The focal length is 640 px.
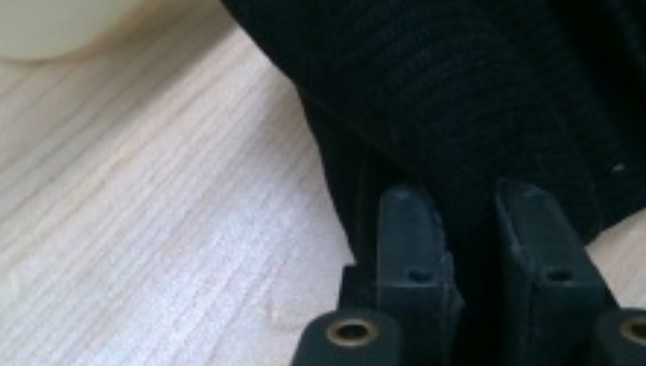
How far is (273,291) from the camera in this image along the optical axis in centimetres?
16.1

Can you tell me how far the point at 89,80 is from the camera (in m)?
0.177

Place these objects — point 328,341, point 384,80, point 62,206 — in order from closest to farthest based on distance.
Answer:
point 328,341
point 384,80
point 62,206

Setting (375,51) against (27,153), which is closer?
(375,51)

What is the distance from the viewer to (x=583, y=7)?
143mm

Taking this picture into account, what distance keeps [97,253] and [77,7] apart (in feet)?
0.196

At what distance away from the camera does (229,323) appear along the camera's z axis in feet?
0.524

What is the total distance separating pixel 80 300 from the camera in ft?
0.532

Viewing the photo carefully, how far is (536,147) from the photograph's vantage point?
101 mm

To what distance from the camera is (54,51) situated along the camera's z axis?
0.171 meters

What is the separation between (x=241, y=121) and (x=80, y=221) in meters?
0.047

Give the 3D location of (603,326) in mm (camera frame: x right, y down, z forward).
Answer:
(31, 16, 67)

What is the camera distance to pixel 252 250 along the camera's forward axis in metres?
0.164

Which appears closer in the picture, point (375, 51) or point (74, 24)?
point (375, 51)

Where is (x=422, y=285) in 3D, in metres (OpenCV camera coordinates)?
(0.012, 0.012, 0.075)

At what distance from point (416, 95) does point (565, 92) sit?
0.228 ft

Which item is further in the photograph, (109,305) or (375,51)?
(109,305)

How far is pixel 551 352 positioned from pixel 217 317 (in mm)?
103

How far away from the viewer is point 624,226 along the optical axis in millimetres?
163

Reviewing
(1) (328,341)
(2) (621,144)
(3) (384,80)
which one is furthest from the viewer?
(2) (621,144)

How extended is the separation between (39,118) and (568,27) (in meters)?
0.136

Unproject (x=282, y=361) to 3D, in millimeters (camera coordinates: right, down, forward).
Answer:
(-10, 44, 157)
